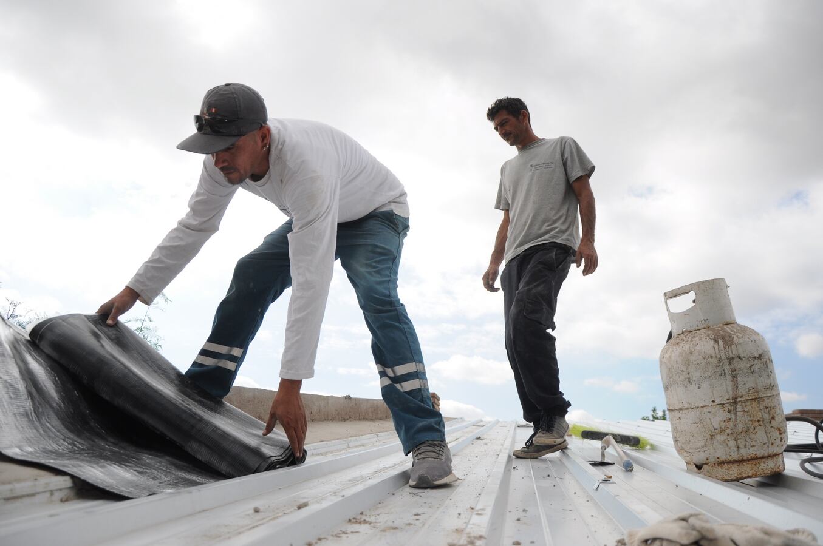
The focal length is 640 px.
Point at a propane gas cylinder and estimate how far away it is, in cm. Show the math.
Pixel: (721, 389)
Opposite edges: (693, 284), (744, 478)
Apparent span = √((744 − 693)² + (478 − 284)²) = 201 px
True span ≈ 55.7 cm
Depth = focal length × true span / apparent span = 640 × 55.7 / 201 = 177.4 cm
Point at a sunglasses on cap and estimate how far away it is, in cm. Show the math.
Pixel: (225, 125)
Opposite edges: (194, 122), (262, 126)
Apparent span = √((262 − 194)² + (126 − 122)²) = 68 px
True span ≈ 18.9 cm
Depth = focal length × true span / apparent span = 640 × 18.9 / 68 = 177.9 cm
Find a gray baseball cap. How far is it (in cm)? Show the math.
Pixel: (225, 117)
Opposite edges: (180, 149), (259, 93)
Apparent span = √((259 − 180)² + (149 − 93)²) = 97 px
True span ≈ 27.2 cm
Depth = focal length × true span / apparent span = 640 × 27.2 / 97 = 179.5 cm
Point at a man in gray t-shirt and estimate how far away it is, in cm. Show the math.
Pixel: (537, 259)
Opposite edges: (520, 99), (540, 455)
Apparent span = √((540 − 520)² + (455 − 99)²) = 357 px
True span ≈ 153.6 cm
Depth = focal length × true span / apparent span = 640 × 153.6 / 357 = 275.4 cm
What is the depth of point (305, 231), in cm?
180.6
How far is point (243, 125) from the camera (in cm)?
182.3
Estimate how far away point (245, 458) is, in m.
1.758
